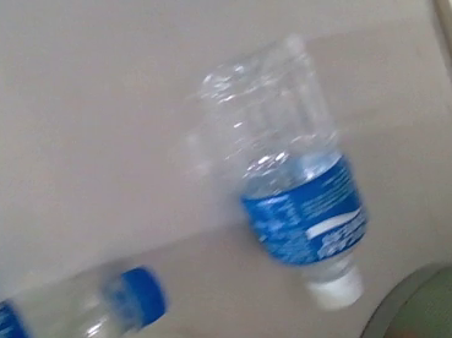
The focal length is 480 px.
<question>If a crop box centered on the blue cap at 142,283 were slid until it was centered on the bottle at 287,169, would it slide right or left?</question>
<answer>right</answer>
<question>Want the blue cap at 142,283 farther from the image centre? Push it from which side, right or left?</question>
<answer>right</answer>
